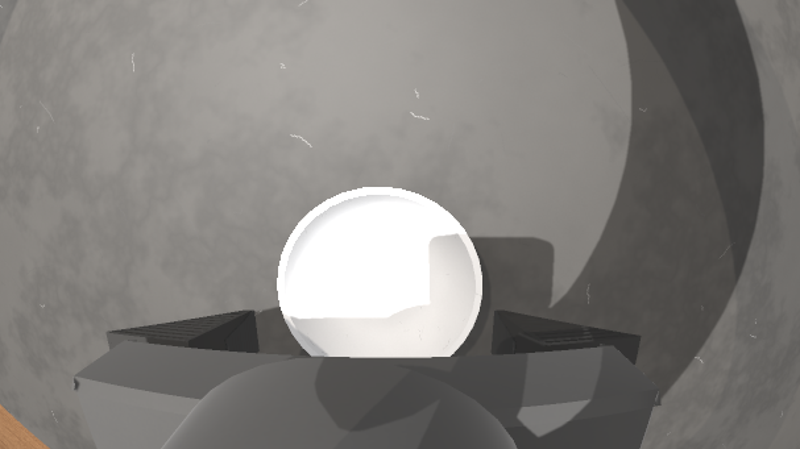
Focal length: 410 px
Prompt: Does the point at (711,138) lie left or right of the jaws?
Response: Right

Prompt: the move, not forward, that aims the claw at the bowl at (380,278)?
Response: 1 mm to the right; 12 mm up

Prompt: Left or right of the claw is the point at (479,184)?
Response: Right

